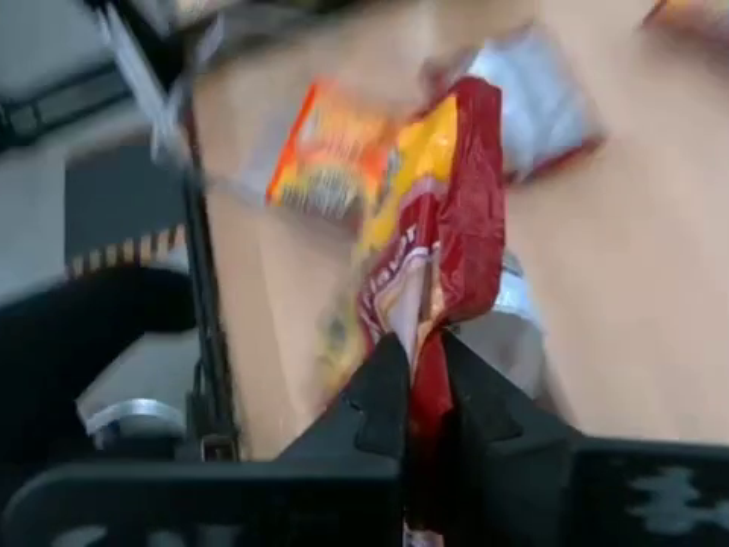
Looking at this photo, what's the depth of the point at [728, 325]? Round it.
Roughly 14 inches from the viewpoint.

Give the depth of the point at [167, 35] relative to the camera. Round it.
Somewhere near 21 inches.

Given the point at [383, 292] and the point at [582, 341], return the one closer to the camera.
The point at [383, 292] is the nearer one.

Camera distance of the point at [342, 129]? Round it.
It's 16 inches away.

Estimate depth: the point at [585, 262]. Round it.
Somewhere near 16 inches.

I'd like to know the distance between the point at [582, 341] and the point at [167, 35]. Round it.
Straight line: 20 inches.

